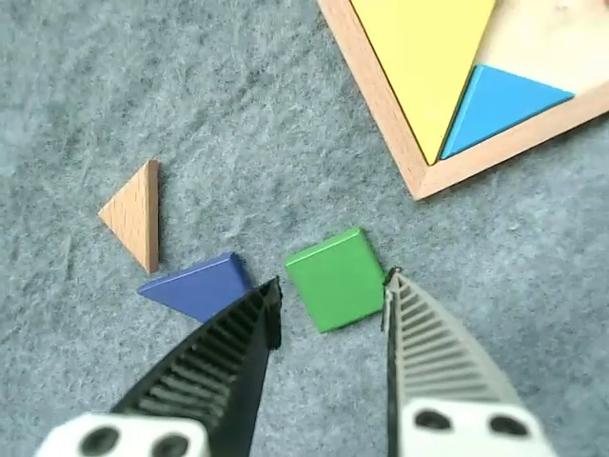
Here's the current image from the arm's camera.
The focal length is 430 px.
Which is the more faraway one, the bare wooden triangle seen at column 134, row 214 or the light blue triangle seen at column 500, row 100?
The bare wooden triangle
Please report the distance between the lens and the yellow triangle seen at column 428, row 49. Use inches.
Roughly 5.8 inches
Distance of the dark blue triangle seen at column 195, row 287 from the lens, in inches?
Roughly 7.2 inches
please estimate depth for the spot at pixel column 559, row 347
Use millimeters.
Roughly 176 millimeters
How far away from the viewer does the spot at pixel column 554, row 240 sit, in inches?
Roughly 6.5 inches
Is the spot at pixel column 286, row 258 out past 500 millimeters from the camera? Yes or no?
No
